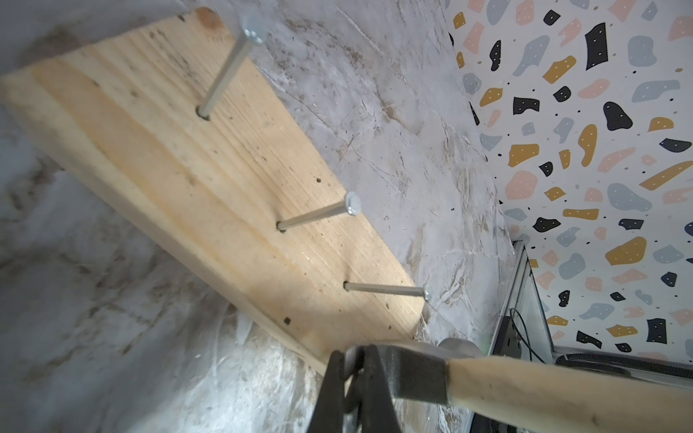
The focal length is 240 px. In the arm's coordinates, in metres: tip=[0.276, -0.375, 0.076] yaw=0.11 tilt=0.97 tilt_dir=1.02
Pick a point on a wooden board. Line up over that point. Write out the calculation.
Wooden board: pixel (225, 188)
Going straight down, the gripper lands at: (310, 352)
Offset right in the picture ≈ -0.044 m
Offset up in the picture ≈ 0.062 m
Picture right, in the arm's axes = (cos(yaw), sin(yaw)) = (cos(0.11), sin(0.11)) = (0.994, 0.110)
Picture up, in the arm's axes = (-sin(yaw), cos(yaw)) = (-0.110, 0.994)
Move = offset right × picture right + offset up × picture up = -0.044 × (0.994, 0.110) + 0.062 × (-0.110, 0.994) = (-0.051, 0.057) m
New position = tip + move = (0.276, -0.375) + (-0.051, 0.057) = (0.225, -0.318) m
Distance to move = √((-0.051)² + 0.057²) = 0.076 m
Lined up before the move (within 0.02 m)? 0.076 ≥ 0.02, so no
